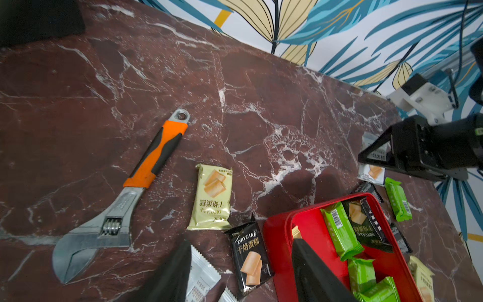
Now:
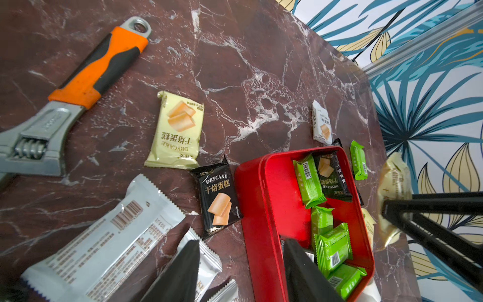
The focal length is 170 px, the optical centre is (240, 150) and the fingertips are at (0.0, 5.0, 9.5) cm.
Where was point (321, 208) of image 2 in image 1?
[358, 259]
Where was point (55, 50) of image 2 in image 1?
[127, 147]
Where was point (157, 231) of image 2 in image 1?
[198, 293]
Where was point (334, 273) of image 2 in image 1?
out of view
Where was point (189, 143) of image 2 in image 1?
[221, 205]
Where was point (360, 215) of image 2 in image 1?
[406, 267]
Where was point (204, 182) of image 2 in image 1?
[236, 242]
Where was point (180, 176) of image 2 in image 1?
[215, 236]
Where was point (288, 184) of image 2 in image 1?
[319, 234]
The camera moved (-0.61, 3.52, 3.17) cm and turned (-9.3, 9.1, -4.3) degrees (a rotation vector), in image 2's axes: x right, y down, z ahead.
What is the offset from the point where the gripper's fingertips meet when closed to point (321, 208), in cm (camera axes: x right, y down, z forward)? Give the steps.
Same point in image 1: (358, 259)
Lens distortion: small, but non-square pixels can throw off triangulation
Estimated depth: about 28.2 cm
Right of the camera: about 13.4 cm
Down from the camera: about 9.0 cm
From the fingertips = (right, down, depth) - fingertips = (13.4, 9.0, 28.2) - (0.0, 5.0, 9.5) = (13.4, 4.0, 18.7) cm
Between the fingers? no
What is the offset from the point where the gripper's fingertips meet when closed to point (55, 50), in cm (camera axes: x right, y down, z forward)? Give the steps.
Same point in image 1: (127, 147)
Lens distortion: small, but non-square pixels can throw off triangulation
Estimated depth: about 15.0 cm
Right of the camera: about -16.5 cm
Down from the camera: about -8.3 cm
From the fingertips = (right, down, depth) - fingertips = (-16.5, -8.3, 15.0) - (0.0, 5.0, 9.5) = (-16.5, -13.3, 5.5) cm
Between the fingers? no
